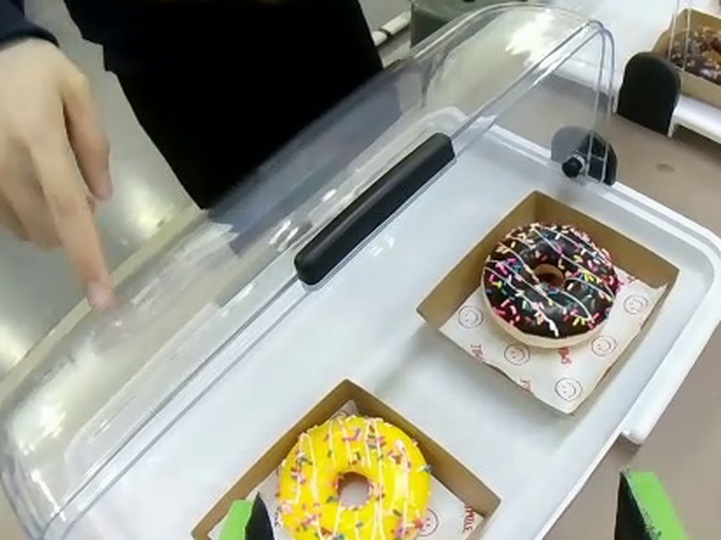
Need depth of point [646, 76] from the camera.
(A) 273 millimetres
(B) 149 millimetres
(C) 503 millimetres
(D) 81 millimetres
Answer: (C)
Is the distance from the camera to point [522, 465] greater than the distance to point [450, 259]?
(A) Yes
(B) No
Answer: (B)
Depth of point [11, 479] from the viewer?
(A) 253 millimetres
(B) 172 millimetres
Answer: (A)
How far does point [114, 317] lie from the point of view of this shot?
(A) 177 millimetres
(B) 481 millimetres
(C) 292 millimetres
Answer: (C)
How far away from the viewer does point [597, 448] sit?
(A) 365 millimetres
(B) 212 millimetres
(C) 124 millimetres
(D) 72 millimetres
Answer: (A)
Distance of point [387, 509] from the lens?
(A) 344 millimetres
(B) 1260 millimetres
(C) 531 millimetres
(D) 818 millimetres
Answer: (A)
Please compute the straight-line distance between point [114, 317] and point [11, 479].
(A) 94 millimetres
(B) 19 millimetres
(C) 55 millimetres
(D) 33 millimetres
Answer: (A)
